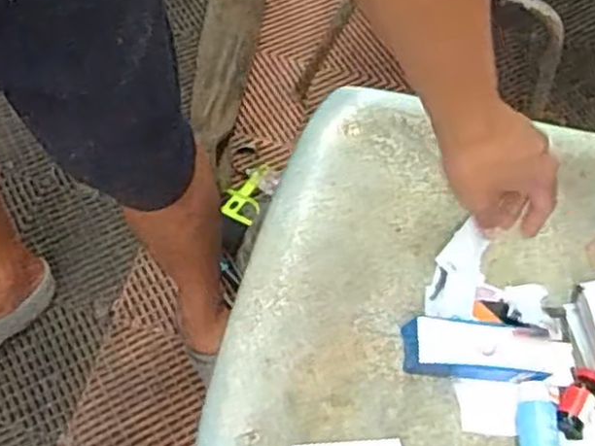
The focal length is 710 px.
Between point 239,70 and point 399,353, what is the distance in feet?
2.872

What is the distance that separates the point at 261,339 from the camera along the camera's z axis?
1.963 feet

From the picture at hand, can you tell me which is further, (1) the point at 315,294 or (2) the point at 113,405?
(2) the point at 113,405

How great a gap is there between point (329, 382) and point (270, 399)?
5.1cm

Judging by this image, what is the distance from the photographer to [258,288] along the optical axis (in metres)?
0.627

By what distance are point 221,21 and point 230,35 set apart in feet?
0.134

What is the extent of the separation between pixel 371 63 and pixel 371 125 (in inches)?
27.16

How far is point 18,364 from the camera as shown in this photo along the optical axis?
1.083 metres

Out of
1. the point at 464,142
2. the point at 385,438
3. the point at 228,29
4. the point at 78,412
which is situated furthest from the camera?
the point at 228,29

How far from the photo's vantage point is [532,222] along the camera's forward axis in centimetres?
62.2

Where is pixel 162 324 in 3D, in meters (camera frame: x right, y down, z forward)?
(-0.215, 0.161, 1.129)

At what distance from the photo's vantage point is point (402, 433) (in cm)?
59.2

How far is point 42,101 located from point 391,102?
0.333m

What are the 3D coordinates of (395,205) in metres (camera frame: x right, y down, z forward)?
(0.092, -0.016, 0.678)

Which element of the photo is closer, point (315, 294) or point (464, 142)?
point (464, 142)

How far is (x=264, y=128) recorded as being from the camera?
1.316 meters

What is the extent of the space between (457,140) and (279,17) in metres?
1.014

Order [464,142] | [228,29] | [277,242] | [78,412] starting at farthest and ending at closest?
[228,29] → [78,412] → [277,242] → [464,142]

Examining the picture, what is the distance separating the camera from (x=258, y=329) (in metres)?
0.603

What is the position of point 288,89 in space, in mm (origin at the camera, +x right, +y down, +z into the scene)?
(-18, -254, 1363)

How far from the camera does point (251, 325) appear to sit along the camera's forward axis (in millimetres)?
606

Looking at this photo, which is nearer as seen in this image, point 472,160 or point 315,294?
point 472,160

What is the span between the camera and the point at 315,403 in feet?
1.906
